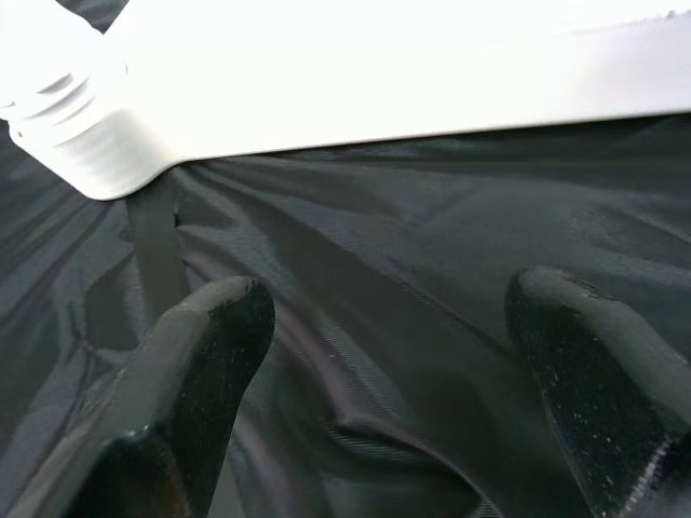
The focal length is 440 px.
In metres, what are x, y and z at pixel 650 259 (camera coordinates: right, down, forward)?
(0.080, 0.000, 0.116)

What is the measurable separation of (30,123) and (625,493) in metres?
0.187

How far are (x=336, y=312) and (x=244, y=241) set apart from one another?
45 mm

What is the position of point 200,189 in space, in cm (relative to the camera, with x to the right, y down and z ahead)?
(-5.8, -2.7, 17.1)

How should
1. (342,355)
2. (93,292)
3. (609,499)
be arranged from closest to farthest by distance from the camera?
(609,499), (342,355), (93,292)

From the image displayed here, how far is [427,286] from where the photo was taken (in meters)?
0.125

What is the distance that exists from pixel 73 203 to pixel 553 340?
0.669ft

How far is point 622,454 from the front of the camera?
0.063 m

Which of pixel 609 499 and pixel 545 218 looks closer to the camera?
pixel 609 499

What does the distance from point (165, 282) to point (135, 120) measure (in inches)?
2.46

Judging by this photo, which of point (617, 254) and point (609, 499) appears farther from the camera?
point (617, 254)

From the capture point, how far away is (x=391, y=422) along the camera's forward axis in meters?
0.105

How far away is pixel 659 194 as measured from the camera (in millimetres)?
125

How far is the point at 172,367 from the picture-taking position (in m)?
0.062

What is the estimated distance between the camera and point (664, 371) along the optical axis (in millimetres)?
59

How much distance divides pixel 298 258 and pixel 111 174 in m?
0.086

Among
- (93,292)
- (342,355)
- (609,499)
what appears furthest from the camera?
(93,292)

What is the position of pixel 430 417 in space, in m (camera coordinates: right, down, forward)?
(0.019, 0.038, 0.106)

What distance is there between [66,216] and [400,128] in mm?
152

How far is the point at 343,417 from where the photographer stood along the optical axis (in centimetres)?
10.9

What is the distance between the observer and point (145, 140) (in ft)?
0.552

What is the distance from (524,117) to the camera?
0.142m
